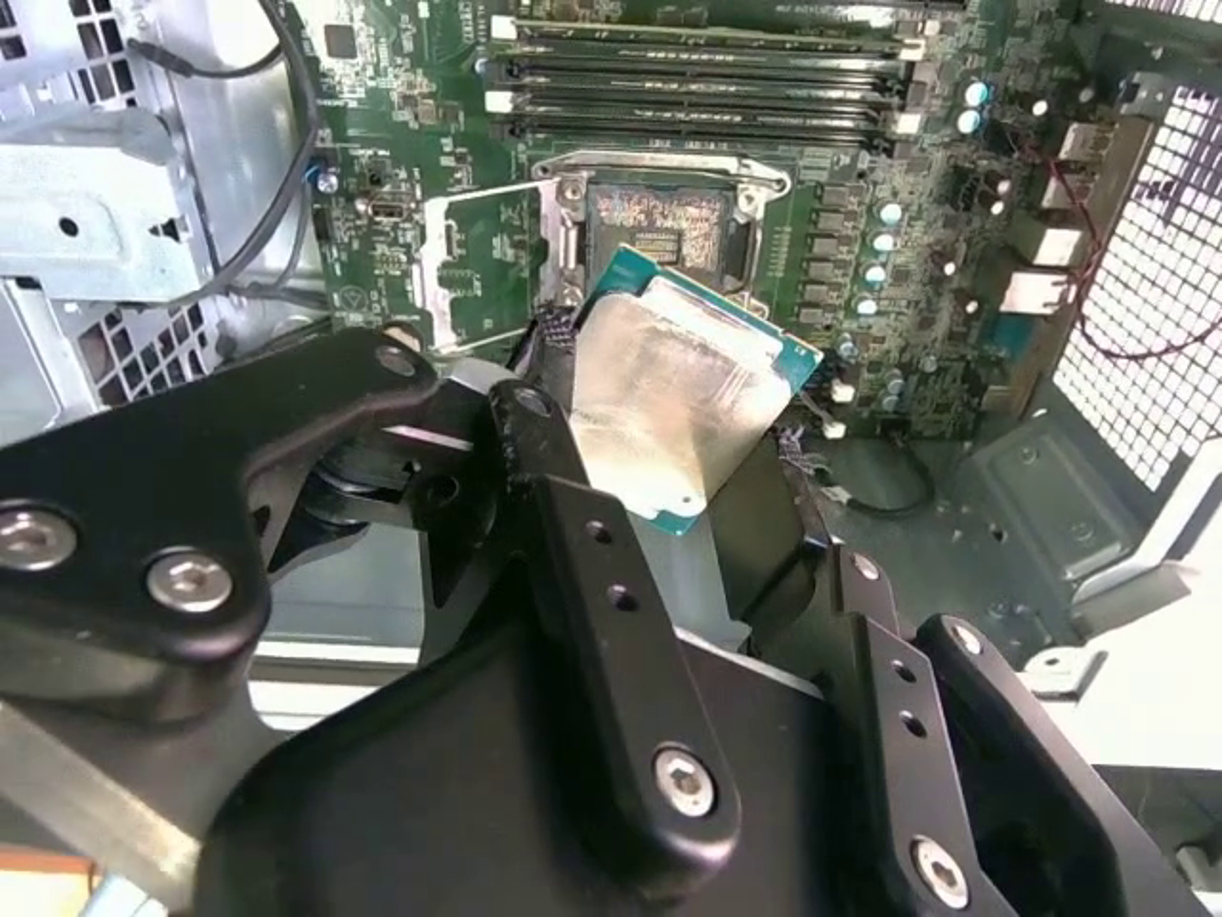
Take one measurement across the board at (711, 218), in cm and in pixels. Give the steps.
True span ≈ 28.4 cm
Opposite edges: (316, 218), (1012, 218)
Span in the image = 1012 − 316 = 696 px
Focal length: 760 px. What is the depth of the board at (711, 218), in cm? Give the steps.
Distance from the camera = focal length × true span / span in the image = 760 × 28.4 / 696 = 31.0 cm
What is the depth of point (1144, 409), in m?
0.25
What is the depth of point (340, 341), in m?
0.10
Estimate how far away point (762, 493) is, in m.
0.14
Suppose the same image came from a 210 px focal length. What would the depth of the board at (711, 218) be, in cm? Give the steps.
Distance from the camera = focal length × true span / span in the image = 210 × 28.4 / 696 = 8.6 cm
